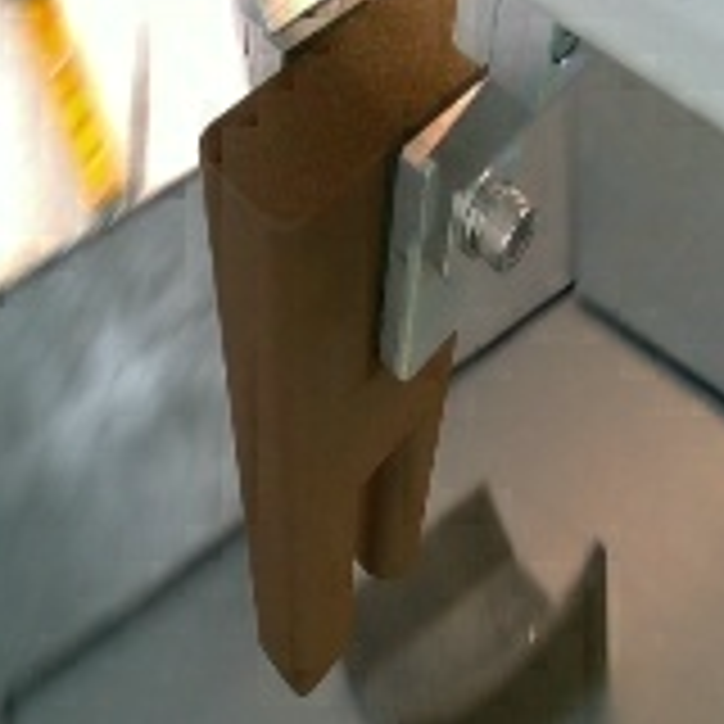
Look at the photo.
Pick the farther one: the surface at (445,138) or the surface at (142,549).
The surface at (142,549).
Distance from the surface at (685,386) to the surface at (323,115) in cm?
Approximately 44.9 centimeters.
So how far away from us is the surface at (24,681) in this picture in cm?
Approximately 46.9 centimeters.
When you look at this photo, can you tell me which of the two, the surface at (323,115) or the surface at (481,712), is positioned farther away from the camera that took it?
The surface at (481,712).
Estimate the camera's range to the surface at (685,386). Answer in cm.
Approximately 51.0 centimeters.
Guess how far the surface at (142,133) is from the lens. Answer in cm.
Approximately 63.6 centimeters.
